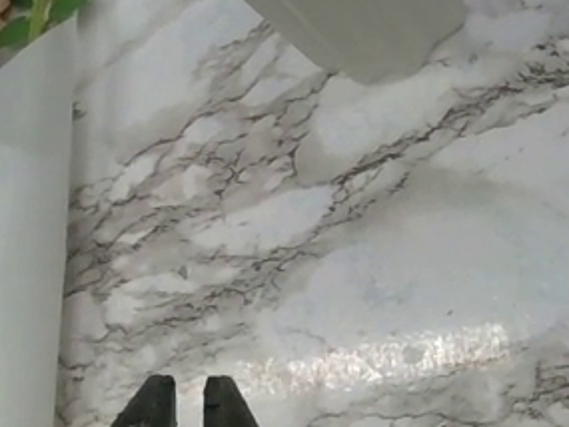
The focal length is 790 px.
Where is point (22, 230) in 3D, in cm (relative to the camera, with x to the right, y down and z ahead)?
(-13.1, 0.8, 38.4)

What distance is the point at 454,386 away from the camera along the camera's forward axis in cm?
31.5

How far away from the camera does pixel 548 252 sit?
31.2 cm

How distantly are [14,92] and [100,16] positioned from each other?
0.076 m

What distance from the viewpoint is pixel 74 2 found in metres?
0.450

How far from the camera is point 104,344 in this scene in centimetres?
39.9

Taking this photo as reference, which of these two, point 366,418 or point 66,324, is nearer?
point 366,418

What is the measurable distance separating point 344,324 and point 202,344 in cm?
7.3

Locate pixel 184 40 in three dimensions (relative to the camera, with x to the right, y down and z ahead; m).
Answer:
(-0.053, -0.089, 0.417)

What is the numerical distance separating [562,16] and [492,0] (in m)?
0.030

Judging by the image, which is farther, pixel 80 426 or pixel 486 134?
pixel 80 426

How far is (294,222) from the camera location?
0.364 m

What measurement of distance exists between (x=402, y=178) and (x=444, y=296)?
0.179 feet

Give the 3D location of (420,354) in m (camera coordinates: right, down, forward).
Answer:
(0.056, 0.058, 0.325)

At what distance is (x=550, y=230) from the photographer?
1.027 feet

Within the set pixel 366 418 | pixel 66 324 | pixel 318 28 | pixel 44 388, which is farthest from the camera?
pixel 66 324

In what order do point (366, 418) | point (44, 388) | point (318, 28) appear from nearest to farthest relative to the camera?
1. point (318, 28)
2. point (366, 418)
3. point (44, 388)

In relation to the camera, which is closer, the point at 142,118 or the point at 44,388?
the point at 44,388

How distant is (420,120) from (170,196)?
0.428 feet

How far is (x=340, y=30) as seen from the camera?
311 millimetres

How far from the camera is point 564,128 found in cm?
31.9

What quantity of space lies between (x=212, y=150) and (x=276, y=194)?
0.045 m

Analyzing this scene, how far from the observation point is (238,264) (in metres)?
0.373
